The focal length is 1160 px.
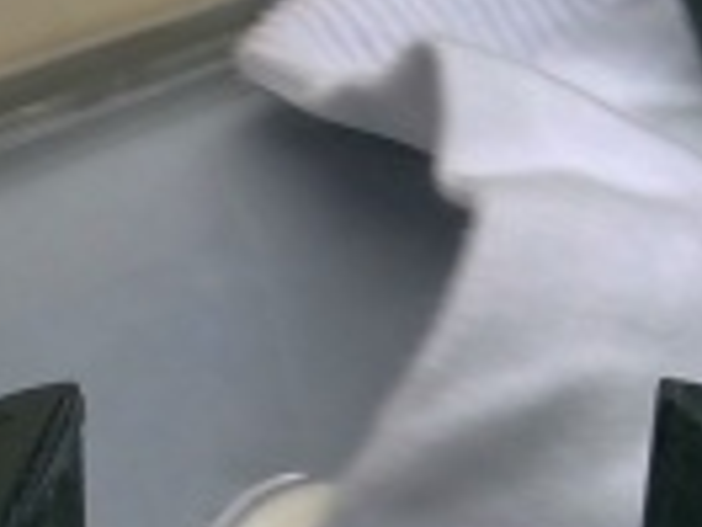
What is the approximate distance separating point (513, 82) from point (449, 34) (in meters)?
0.049

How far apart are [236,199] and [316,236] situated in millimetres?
14

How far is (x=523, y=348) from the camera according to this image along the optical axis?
11.7 centimetres

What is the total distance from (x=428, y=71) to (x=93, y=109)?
68 mm

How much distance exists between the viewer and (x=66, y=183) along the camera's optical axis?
0.601 feet

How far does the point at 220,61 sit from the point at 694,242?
0.109 metres

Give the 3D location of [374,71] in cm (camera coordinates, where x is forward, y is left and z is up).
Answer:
(17.8, -0.3, 2.8)

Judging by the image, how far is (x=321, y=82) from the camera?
183 millimetres

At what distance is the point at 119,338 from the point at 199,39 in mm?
68

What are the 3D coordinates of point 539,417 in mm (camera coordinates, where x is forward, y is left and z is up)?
(111, -18, -15)

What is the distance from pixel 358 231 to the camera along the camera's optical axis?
190mm

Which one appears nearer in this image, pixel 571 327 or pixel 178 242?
pixel 571 327

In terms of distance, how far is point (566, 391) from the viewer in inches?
4.42

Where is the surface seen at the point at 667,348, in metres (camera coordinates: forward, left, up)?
(0.118, -0.031, -0.009)

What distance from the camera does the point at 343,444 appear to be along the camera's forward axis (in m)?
0.162

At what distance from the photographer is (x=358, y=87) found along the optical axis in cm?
17.5

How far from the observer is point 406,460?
117 millimetres

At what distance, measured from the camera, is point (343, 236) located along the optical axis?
188mm

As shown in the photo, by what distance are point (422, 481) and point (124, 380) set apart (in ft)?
0.195
